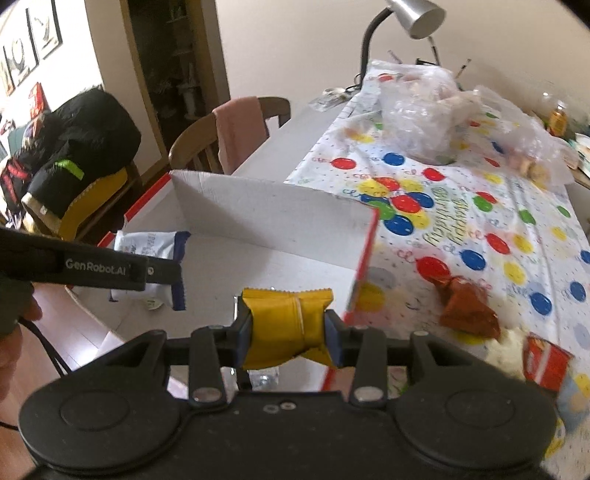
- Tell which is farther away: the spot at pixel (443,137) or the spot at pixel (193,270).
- The farther one is the spot at pixel (443,137).
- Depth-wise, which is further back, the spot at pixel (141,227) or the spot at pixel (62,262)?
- Probably the spot at pixel (141,227).
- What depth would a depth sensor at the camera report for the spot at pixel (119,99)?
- Close to 1428 mm.
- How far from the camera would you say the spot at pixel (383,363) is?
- It's about 70 mm away.
